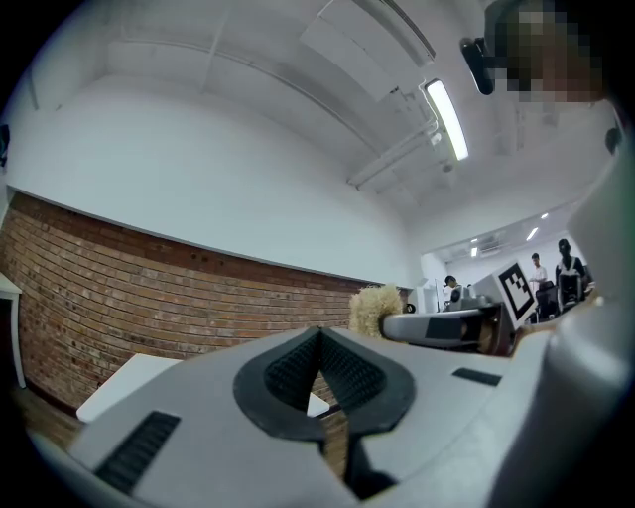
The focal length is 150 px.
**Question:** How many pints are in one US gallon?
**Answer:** There are 8 pints in one US gallon.

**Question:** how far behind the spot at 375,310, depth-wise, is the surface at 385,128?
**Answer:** ~1.49 m

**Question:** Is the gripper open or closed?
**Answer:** The gripper's fingertips are together, so it looks closed.

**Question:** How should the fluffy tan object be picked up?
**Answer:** Gently, with a light squeeze.

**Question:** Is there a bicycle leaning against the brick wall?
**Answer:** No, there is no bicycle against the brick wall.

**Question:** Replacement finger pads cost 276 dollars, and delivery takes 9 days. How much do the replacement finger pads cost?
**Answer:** The replacement finger pads cost 276 dollars.

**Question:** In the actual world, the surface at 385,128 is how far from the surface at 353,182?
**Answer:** ~0.92 m

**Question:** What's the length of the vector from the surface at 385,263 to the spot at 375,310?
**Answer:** ~2.19 m

